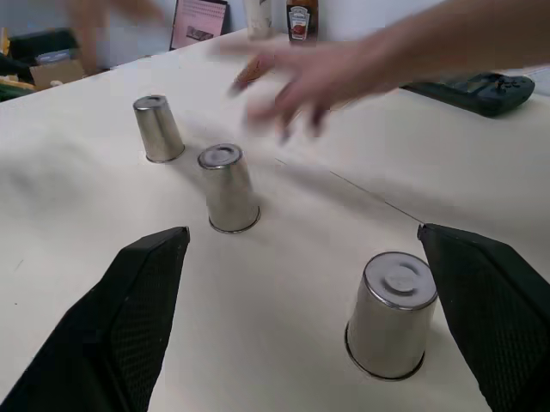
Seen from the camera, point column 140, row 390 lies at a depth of 3 inches.
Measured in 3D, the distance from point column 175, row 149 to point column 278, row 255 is 9 inches.
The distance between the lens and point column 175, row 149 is 19 inches.
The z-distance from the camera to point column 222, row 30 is 43 inches.
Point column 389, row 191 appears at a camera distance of 15 inches.
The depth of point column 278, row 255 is 13 inches.
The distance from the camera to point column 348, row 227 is 14 inches.
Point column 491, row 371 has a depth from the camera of 3 inches.
